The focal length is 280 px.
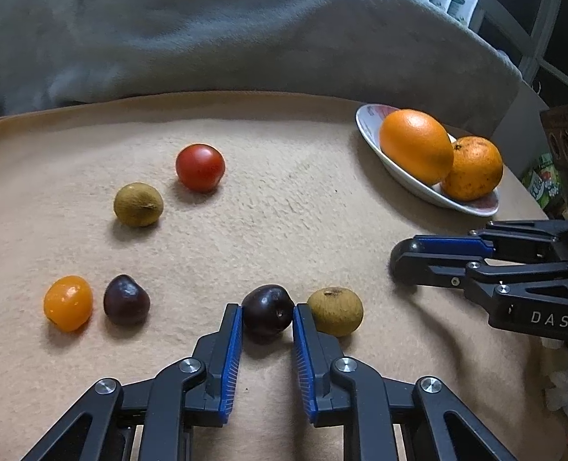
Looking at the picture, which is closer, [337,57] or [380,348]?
[380,348]

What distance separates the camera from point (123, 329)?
11.0 centimetres

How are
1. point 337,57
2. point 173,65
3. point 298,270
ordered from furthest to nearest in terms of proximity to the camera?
point 337,57 → point 173,65 → point 298,270

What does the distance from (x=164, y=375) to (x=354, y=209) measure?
16.9cm

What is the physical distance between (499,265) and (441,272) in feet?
0.475

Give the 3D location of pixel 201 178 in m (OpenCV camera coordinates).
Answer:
(-0.052, -0.033, 0.170)

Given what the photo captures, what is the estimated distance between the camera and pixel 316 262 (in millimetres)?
163

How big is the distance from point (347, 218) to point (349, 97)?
0.186 meters

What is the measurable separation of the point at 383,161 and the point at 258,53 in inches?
5.92

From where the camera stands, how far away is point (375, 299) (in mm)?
154

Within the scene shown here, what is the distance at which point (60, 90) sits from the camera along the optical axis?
0.183 meters

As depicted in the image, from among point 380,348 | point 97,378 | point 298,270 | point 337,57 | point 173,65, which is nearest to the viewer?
point 97,378

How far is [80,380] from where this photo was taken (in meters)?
0.086

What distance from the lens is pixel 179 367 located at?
0.242 ft

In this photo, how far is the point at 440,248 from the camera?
16.0 centimetres

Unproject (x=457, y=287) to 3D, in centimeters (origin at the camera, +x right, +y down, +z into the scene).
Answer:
(9.4, 2.9, 12.8)

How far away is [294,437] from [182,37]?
28.8cm

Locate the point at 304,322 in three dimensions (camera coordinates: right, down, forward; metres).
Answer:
(0.008, 0.035, 0.104)

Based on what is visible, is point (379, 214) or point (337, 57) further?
point (337, 57)

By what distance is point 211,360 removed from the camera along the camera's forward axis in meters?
0.080

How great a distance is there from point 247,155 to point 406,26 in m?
0.253

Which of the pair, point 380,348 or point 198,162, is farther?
point 198,162

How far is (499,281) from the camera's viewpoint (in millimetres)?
104
